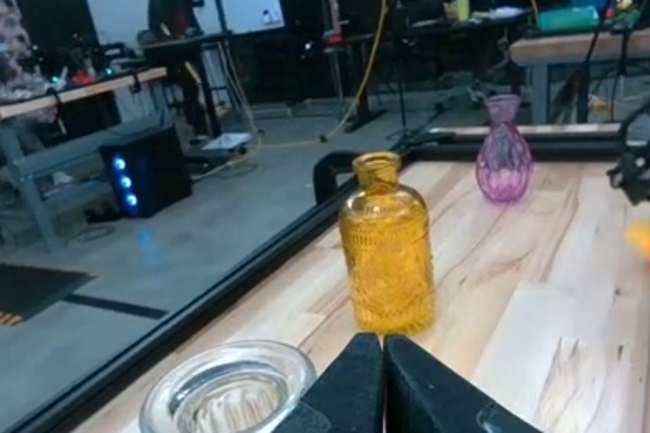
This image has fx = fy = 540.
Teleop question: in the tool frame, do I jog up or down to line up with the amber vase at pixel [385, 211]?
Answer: To aim directly at the amber vase at pixel [385, 211], the end effector must shift, in its own frame, down.
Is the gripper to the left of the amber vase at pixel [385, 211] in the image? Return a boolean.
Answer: True
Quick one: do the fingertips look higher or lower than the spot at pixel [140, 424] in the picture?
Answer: The fingertips are higher in the picture.
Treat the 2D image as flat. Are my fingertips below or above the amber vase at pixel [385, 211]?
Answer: The fingertips appear below the amber vase at pixel [385, 211] in the 2D image.
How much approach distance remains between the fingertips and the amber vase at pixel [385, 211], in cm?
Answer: Projected onto the approach axis, the distance from the fingertips to the amber vase at pixel [385, 211] comes to 26.0 cm.
